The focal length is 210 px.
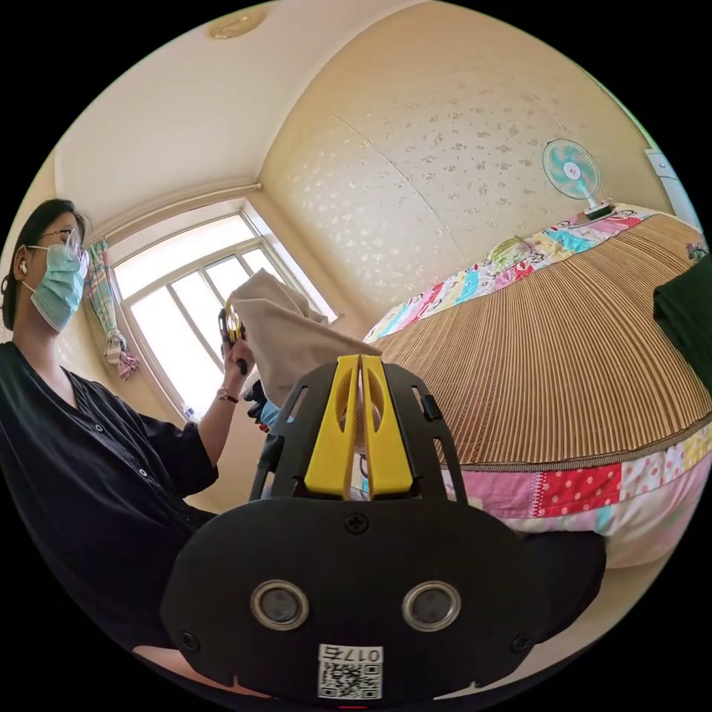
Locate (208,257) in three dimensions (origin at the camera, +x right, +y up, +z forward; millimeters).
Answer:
(-1718, 1214, 1865)

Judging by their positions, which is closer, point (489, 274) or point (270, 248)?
point (489, 274)

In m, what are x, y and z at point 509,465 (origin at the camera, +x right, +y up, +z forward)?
(0.229, -0.153, 0.240)

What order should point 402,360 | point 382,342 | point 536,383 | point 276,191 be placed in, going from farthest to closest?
1. point 276,191
2. point 382,342
3. point 402,360
4. point 536,383

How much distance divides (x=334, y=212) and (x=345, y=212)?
150mm

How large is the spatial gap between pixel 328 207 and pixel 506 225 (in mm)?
1774

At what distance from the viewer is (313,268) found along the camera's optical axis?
2.373 metres

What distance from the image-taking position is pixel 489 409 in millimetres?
358

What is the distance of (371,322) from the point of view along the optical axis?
252.8cm

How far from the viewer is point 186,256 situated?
5.738 ft

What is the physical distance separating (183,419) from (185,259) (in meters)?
1.796

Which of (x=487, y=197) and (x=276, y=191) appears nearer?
(x=487, y=197)

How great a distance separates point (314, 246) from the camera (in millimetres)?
2341

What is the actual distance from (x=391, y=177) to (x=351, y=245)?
2.752 ft

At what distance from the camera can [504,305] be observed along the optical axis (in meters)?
0.662

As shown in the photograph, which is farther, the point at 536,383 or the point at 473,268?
the point at 473,268

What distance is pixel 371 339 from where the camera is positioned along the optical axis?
5.460 feet

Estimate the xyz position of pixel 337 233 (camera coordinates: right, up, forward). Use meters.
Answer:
(-0.207, 1.441, 2.058)

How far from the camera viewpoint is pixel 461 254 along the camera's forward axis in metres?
1.497

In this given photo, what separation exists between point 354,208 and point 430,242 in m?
0.858

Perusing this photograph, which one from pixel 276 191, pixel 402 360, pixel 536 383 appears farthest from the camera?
pixel 276 191

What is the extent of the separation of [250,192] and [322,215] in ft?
4.156

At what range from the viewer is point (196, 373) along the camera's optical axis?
1.611 metres
